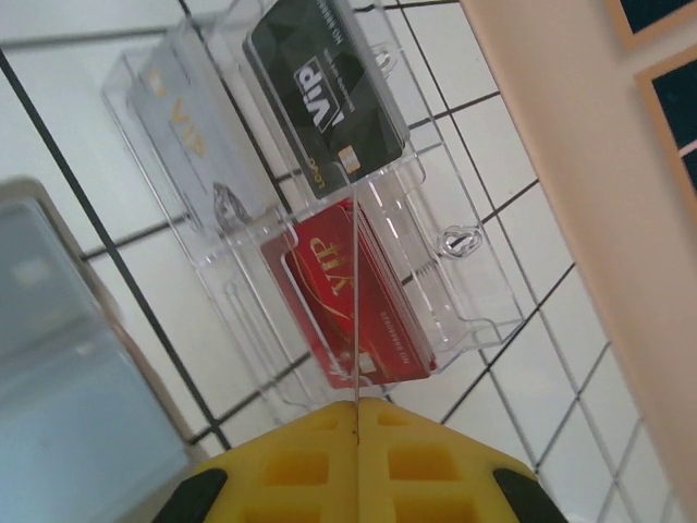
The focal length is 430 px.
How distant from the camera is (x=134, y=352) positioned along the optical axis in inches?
7.76

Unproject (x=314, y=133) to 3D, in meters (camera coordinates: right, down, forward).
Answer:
(-0.016, -0.063, 0.205)

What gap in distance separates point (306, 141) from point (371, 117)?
0.120ft

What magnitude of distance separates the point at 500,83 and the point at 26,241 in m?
0.43

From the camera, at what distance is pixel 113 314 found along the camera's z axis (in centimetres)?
19.5

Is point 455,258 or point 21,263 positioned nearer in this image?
point 21,263

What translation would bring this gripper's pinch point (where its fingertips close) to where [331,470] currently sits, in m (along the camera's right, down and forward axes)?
(-0.005, -0.004, -0.029)

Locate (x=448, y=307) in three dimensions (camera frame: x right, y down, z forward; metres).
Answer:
(0.077, 0.032, 0.330)

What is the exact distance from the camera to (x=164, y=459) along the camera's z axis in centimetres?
18.8

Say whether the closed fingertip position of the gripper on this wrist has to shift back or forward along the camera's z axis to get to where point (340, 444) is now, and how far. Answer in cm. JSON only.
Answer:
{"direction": "back", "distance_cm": 2.2}

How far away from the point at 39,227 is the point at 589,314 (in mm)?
487

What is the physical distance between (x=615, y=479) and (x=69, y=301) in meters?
0.50

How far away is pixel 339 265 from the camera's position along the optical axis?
0.658ft

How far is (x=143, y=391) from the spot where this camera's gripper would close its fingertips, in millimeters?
134

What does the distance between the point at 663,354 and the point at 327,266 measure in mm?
457

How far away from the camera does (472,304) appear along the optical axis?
34.7cm

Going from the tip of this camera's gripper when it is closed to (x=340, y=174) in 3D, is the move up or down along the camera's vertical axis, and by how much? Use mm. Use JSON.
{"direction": "up", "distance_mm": 78}

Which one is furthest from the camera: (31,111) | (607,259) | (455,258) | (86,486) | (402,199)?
(607,259)

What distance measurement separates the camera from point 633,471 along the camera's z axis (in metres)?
0.45

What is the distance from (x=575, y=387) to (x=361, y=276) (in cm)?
32.9

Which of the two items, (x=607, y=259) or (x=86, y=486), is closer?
(x=86, y=486)

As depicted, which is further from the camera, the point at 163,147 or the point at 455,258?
the point at 455,258

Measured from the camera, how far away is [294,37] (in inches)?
7.59

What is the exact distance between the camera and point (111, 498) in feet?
0.57

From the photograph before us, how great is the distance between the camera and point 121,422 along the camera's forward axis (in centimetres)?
18.1

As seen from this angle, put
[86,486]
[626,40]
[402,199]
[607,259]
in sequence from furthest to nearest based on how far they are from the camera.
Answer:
[607,259]
[626,40]
[402,199]
[86,486]

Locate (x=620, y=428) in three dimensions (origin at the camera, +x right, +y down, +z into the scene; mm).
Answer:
(290, 173, 454)
